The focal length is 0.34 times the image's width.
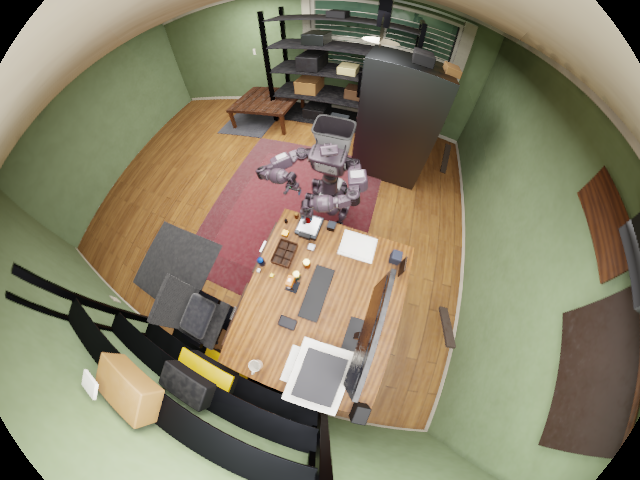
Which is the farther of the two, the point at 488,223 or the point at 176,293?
the point at 488,223

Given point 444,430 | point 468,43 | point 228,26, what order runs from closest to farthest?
1. point 444,430
2. point 468,43
3. point 228,26

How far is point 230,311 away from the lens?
7.469 ft

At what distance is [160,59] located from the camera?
3036mm

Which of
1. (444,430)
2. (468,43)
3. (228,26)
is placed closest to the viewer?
(444,430)

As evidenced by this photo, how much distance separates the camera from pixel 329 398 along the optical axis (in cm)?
117.7

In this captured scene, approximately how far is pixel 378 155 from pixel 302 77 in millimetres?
2152

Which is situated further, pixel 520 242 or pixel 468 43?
pixel 468 43

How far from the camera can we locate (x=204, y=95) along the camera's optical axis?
4506 millimetres

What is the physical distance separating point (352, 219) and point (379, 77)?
178.7cm

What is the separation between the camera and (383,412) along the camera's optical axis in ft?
6.040

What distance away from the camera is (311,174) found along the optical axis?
10.529 feet

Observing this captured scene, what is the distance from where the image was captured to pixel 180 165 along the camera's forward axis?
3463mm

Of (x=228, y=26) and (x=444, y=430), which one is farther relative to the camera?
(x=228, y=26)

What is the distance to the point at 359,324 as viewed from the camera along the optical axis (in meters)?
1.572

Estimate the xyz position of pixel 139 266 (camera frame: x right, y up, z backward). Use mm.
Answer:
(-2781, -408, -2582)

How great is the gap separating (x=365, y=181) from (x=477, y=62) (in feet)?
11.067

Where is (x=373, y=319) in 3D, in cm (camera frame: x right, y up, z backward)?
(28.0, -41.5, -107.8)

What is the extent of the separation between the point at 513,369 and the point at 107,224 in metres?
6.187

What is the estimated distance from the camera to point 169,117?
429.3 centimetres

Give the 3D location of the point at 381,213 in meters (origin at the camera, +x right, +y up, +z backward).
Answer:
(0.845, 0.364, -2.932)

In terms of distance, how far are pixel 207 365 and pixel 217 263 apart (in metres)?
1.453

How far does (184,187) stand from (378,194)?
3.179 m
